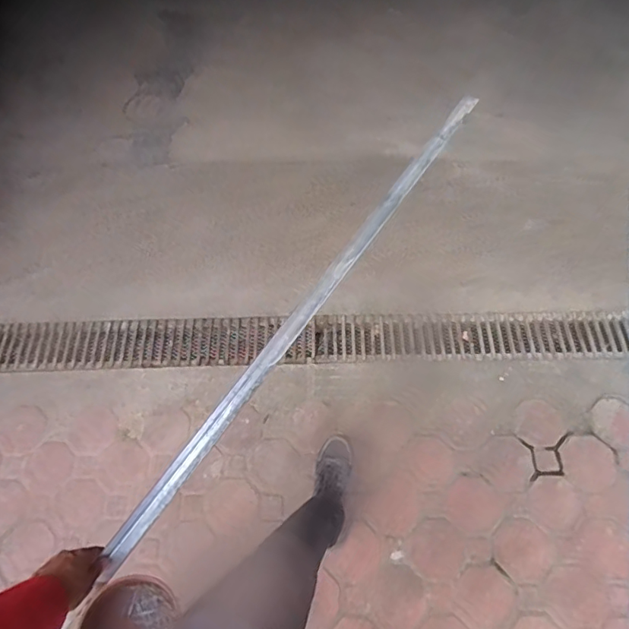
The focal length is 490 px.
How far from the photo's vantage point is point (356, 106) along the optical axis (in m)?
2.183

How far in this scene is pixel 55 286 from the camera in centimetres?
182.6

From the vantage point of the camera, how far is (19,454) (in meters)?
1.517

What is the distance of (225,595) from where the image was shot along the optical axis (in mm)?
842

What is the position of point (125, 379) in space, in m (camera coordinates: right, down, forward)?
(-0.620, 0.213, 1.605)

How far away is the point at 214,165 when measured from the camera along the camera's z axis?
2.035 metres

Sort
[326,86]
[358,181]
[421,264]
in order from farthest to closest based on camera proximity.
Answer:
1. [326,86]
2. [358,181]
3. [421,264]

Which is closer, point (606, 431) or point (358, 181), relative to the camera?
point (606, 431)

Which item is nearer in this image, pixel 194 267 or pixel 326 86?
pixel 194 267

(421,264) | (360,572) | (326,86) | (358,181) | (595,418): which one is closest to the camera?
(360,572)

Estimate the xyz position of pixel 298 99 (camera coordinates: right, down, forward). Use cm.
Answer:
(-7.3, -95.4, 217.2)

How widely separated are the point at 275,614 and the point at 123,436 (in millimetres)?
897

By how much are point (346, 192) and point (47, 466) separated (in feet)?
4.715

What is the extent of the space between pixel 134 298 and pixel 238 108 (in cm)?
96.2

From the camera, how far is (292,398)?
61.08 inches

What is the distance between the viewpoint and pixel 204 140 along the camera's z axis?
6.867 ft

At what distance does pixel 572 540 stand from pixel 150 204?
1.831 meters

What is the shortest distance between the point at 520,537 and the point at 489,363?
51.1cm

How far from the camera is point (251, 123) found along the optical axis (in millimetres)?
2098

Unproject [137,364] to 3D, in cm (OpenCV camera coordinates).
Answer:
(-59.8, 16.8, 164.8)

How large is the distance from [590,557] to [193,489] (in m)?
1.087

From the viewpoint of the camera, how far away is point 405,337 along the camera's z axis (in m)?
1.632

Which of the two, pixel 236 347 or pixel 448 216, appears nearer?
pixel 236 347
